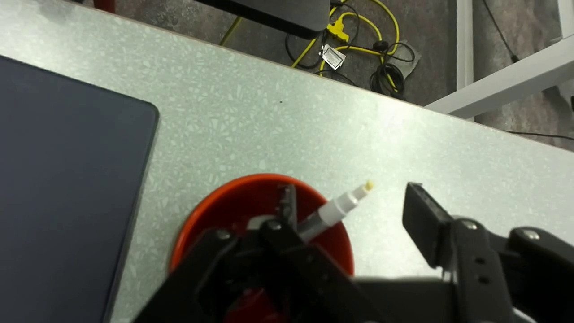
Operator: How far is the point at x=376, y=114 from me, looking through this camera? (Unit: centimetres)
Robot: 30.9 centimetres
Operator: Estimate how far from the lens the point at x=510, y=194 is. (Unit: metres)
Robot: 0.367 metres
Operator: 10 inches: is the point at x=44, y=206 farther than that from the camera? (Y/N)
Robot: N
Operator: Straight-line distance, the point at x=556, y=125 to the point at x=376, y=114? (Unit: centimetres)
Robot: 217.1 centimetres
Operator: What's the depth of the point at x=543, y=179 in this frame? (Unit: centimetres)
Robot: 40.0 centimetres
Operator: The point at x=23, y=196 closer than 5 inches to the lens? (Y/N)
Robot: N
